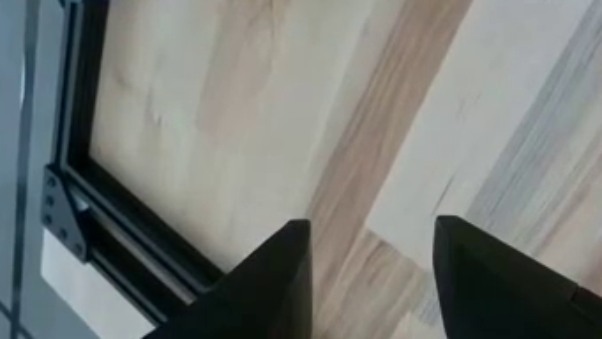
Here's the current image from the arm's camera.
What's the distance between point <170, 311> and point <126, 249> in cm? Approximately 5.8 centimetres.
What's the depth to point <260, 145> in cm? Approximately 34.5 centimetres.
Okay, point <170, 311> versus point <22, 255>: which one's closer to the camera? Point <170, 311>.
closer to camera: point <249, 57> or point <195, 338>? Point <195, 338>.
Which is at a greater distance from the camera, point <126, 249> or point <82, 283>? Point <82, 283>.
